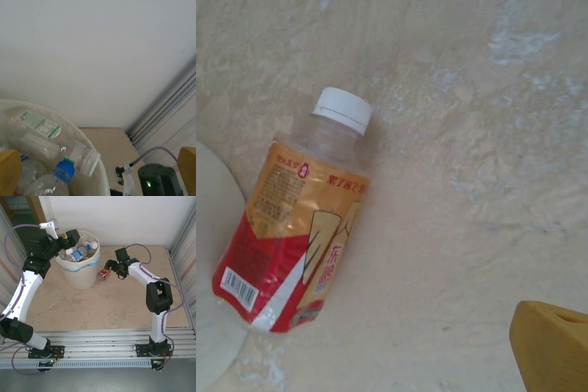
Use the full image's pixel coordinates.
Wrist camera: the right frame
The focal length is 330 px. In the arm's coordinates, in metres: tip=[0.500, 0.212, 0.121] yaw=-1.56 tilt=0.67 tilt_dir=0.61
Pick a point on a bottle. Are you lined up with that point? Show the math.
Bottle: pixel (302, 250)
Going straight down, the gripper lands at: (423, 269)
Error right in the picture ≈ -0.048 m
Error up in the picture ≈ 0.014 m
Picture right, in the arm's axes = (cos(yaw), sin(yaw)) = (cos(-1.56), sin(-1.56)) = (0.011, -1.000)
Picture up, in the arm's axes = (-sin(yaw), cos(yaw)) = (1.000, 0.011)
Move = error right × picture right + error up × picture up = -0.048 × (0.011, -1.000) + 0.014 × (1.000, 0.011) = (0.013, 0.048) m
Target = tip + move = (0.500, 0.212) + (0.013, 0.048) = (0.513, 0.260) m
Length of the move = √(0.013² + 0.048²) = 0.050 m
Lined up (within 0.02 m)? 0.050 ≥ 0.02, so no
